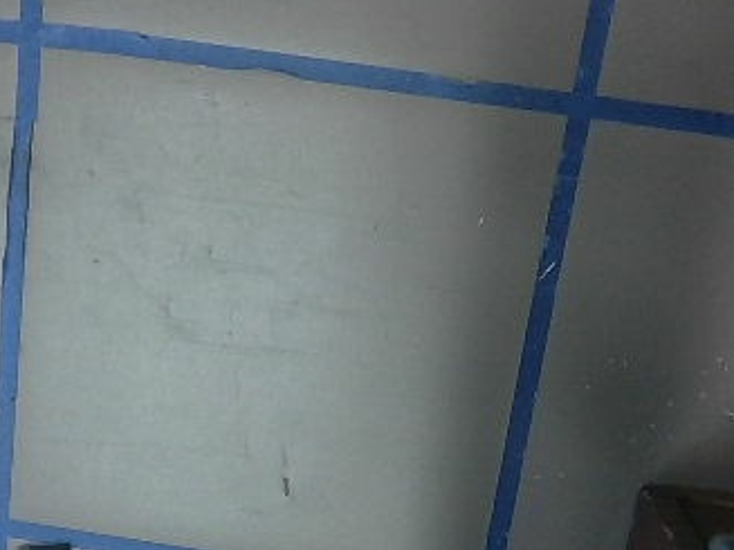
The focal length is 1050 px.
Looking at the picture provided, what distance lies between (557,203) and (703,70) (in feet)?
0.262

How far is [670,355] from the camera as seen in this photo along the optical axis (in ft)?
1.547

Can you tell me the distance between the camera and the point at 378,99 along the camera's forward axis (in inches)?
17.78

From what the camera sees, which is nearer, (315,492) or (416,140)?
(416,140)

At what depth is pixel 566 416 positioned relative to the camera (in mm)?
479

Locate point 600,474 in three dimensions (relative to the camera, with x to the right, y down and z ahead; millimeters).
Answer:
(107, 92, 484)

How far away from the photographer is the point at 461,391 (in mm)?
478

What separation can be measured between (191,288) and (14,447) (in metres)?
0.118

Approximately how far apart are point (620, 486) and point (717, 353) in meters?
0.074

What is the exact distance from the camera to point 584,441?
18.95 inches

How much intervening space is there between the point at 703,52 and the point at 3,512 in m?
0.381

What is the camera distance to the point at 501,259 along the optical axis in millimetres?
465

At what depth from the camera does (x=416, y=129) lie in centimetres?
45.4

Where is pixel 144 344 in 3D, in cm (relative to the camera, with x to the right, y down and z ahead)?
(-10.2, 3.2, 47.8)

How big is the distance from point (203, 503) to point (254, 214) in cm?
14.2

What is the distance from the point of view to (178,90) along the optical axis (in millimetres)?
453

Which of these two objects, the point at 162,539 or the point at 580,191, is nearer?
the point at 580,191

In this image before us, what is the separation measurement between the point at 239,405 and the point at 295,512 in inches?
2.33

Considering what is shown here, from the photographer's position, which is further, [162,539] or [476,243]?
[162,539]

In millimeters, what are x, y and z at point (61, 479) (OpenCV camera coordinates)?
(-146, 98, 494)

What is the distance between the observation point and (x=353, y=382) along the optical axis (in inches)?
18.85
